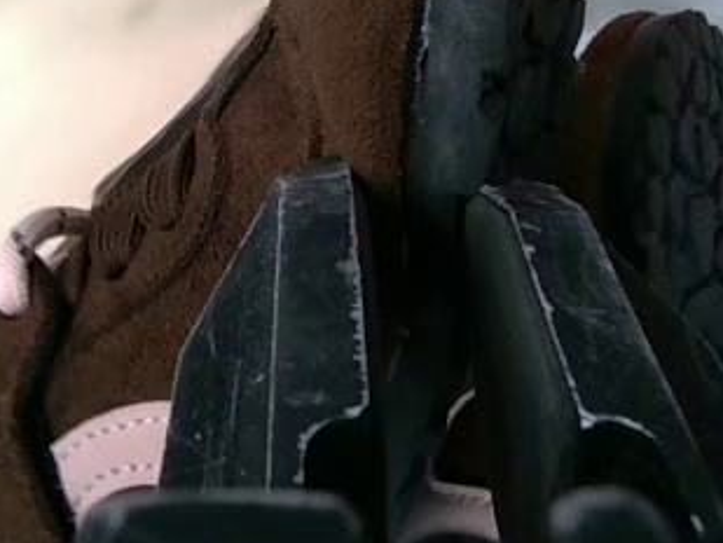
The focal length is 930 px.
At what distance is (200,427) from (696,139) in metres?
0.112

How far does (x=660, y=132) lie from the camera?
0.139 metres

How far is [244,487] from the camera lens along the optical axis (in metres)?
0.062

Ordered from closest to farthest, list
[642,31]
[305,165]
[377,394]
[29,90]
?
1. [377,394]
2. [305,165]
3. [642,31]
4. [29,90]

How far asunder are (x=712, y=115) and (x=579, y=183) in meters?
0.042

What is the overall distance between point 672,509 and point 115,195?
95 millimetres

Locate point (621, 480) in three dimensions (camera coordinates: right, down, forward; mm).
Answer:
(18, 14, 65)

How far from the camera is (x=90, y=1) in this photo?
26.5 cm

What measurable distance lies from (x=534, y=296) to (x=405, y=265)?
0.029m

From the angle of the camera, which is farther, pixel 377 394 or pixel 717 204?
pixel 717 204

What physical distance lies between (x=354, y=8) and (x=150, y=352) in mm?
52

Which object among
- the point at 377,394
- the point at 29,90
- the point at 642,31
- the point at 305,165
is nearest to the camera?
the point at 377,394

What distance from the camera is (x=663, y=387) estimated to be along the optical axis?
0.068 meters

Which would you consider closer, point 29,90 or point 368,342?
point 368,342

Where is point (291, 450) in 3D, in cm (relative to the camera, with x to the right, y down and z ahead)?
(-0.5, 1.2, 6.2)

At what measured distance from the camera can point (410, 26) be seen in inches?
4.14

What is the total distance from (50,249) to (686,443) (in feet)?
0.342

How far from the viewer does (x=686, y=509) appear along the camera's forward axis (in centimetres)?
6.4

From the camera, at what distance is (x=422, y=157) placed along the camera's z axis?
0.337 ft

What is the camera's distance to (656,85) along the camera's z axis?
0.140 meters

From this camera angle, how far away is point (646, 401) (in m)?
0.067

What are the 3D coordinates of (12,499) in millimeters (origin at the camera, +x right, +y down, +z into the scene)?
(-48, 31, 130)
